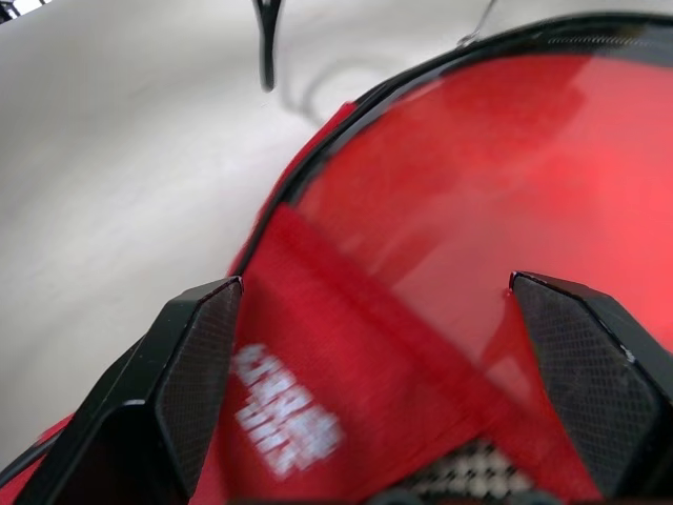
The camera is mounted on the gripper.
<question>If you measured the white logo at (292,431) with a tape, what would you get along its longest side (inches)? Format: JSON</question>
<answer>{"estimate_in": 1.3}</answer>
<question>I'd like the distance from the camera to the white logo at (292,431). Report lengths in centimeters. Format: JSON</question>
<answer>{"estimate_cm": 9.6}</answer>
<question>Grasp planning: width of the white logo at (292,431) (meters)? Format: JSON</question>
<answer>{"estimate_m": 0.017}</answer>
